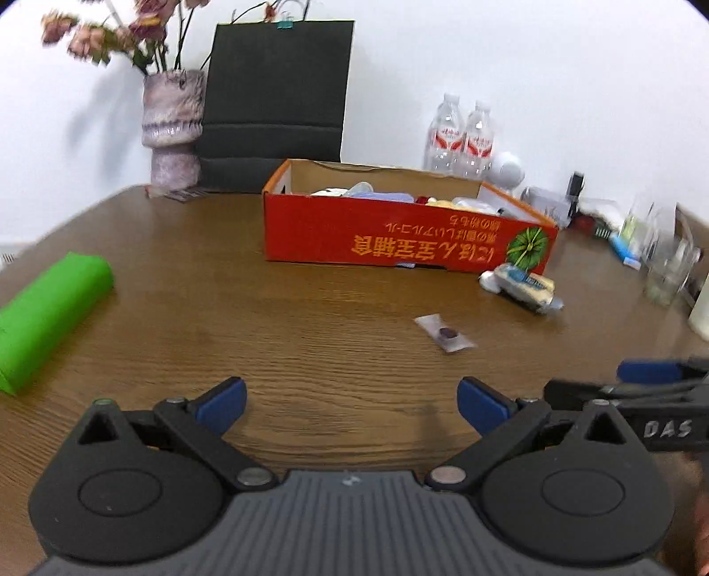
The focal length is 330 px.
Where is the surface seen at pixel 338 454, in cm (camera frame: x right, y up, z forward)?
(-0.9, -7.9, 15.3)

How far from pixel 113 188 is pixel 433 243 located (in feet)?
2.55

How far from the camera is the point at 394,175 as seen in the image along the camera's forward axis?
1.616 feet

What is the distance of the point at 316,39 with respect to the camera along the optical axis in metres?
0.42

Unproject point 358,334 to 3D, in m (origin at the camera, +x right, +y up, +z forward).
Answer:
(0.002, -0.027, 0.239)

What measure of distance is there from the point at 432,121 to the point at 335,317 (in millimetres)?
533

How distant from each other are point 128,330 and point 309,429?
159mm

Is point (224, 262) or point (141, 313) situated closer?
point (141, 313)

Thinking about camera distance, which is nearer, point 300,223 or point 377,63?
point 300,223

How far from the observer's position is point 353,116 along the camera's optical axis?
1.941 feet

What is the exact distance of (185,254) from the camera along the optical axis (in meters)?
0.32

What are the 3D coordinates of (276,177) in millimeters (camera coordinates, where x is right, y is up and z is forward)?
(-86, 130, 338)

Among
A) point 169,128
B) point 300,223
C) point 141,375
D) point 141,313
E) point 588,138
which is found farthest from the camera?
point 588,138

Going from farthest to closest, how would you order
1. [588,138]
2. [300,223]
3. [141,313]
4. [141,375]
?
[588,138]
[300,223]
[141,313]
[141,375]

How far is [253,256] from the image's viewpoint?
332 mm

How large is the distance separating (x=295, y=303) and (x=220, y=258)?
0.12 metres

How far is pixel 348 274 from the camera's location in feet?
1.04

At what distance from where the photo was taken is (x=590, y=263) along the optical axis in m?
0.46

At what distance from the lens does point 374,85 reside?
55.5 centimetres

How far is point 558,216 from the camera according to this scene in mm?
617

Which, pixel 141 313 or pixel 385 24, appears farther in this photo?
pixel 385 24

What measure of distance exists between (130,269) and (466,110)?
0.65m
